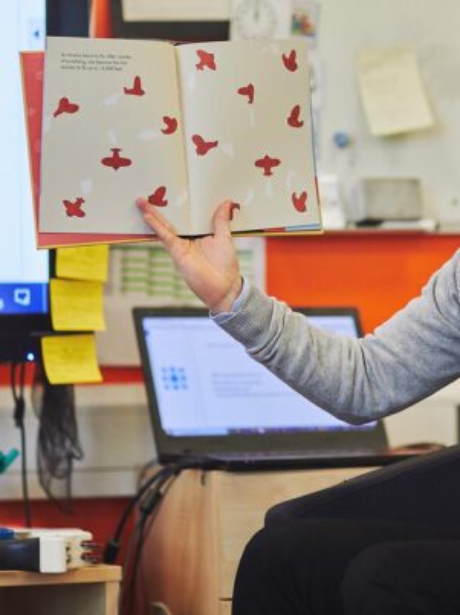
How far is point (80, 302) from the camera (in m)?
4.274
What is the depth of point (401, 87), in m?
5.265
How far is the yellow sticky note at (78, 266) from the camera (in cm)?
431.2
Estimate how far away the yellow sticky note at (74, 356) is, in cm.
427.7
